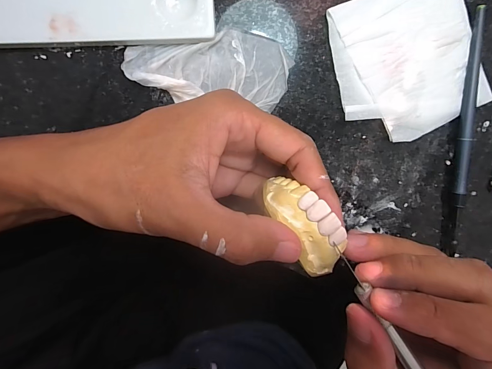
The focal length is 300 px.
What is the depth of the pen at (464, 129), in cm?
19.8
